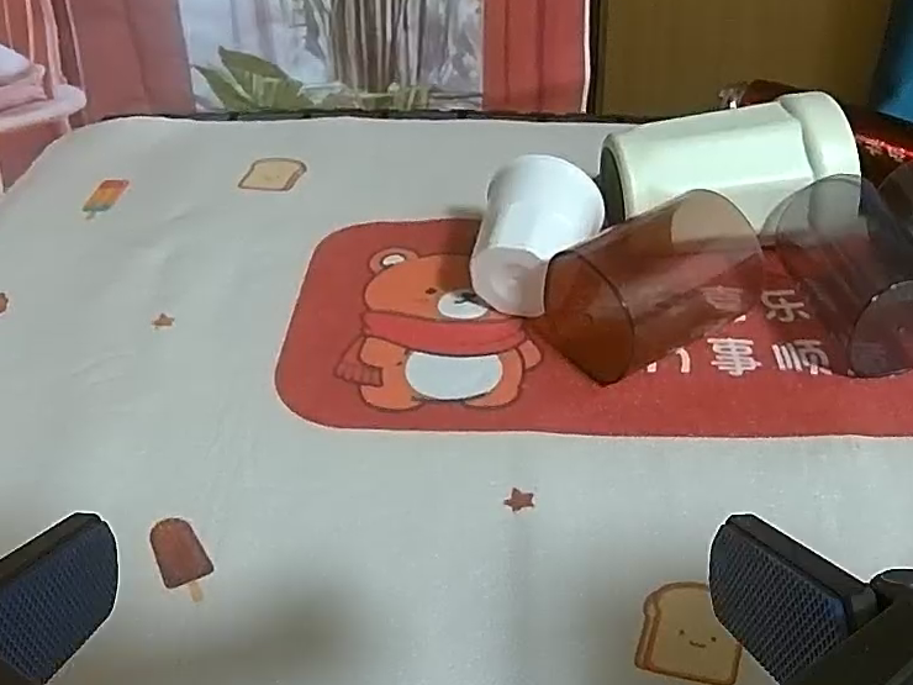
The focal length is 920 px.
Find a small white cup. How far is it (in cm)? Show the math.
Pixel: (542, 205)
Edges: (481, 296), (573, 164)
Apparent size = sqrt((573 - 481)^2 + (296 - 164)^2) = 161 px
True size: about 8.2 cm
Depth = focal length * true size / apparent size = 920 * 8.2 / 161 = 46.9 cm
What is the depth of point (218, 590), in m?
0.330
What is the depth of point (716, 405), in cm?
40.4
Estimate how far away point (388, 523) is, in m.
0.357
